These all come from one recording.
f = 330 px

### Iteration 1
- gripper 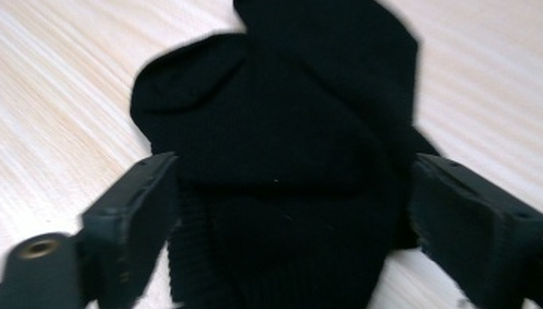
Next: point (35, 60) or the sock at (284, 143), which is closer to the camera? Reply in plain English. The sock at (284, 143).

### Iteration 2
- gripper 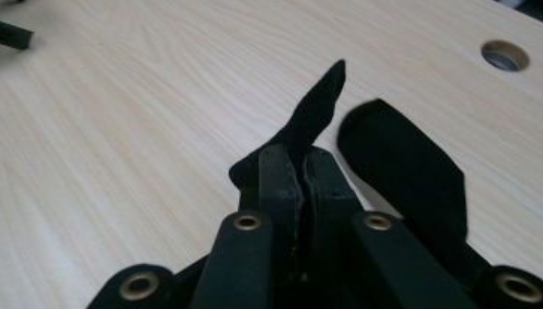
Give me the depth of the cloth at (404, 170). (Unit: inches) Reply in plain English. Close to 11.1 inches.
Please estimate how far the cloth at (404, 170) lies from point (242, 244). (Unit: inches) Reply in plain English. Approximately 9.8 inches.
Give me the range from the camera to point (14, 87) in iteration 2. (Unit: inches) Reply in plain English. I'd estimate 12.7 inches.

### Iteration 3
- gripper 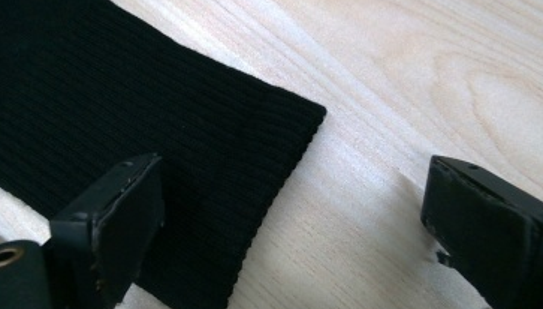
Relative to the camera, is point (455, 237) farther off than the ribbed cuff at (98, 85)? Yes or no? No.
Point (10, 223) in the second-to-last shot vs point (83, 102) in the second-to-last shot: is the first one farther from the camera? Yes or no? No.
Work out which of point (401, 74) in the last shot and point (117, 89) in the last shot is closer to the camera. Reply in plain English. Point (117, 89) in the last shot, it seems.
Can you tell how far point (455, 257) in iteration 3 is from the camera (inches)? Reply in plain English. I'd say 3.1 inches.
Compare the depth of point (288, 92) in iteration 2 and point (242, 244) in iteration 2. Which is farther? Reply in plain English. Looks like point (288, 92) in iteration 2.
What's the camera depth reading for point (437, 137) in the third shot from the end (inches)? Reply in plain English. It's 6.4 inches away.
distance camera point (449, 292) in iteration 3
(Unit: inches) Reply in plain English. 3.9 inches from the camera.
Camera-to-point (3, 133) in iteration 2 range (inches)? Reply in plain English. Depth: 11.6 inches.
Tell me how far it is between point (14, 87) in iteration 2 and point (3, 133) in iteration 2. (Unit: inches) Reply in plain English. About 2.3 inches.
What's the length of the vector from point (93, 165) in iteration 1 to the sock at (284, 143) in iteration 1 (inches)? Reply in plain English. I'd say 3.8 inches.
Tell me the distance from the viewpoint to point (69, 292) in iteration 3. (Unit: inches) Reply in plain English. I'd say 2.4 inches.
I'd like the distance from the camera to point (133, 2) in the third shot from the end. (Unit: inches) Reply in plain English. I'd say 8.0 inches.
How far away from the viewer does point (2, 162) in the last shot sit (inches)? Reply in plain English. Its depth is about 3.7 inches.
